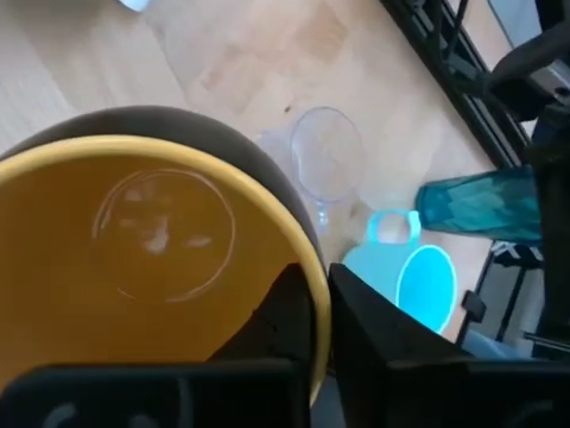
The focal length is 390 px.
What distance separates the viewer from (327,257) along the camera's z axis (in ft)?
1.307

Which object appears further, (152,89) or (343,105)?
(343,105)

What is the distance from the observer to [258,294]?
142 mm

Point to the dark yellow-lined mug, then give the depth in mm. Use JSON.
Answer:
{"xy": [125, 257], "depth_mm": 147}

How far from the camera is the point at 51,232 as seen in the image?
121mm

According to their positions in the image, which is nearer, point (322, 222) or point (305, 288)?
point (305, 288)

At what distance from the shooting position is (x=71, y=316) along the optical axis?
12.7 centimetres

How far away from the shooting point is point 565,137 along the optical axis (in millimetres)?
166

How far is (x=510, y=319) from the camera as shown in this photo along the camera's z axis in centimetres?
214.1

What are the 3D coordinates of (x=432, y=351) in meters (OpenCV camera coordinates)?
(0.023, 0.022, 0.060)

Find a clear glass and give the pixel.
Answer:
[323,155]

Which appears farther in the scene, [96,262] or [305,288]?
[96,262]

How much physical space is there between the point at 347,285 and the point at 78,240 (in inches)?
3.84

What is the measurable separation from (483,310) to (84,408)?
0.611 metres

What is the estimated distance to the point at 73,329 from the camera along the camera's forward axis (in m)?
0.126

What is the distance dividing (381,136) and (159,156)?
1.319ft

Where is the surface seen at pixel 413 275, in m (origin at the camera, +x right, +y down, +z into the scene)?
(0.131, 0.062, 0.390)

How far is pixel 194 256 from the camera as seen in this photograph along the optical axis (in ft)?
0.508

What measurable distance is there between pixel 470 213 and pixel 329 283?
1.233ft
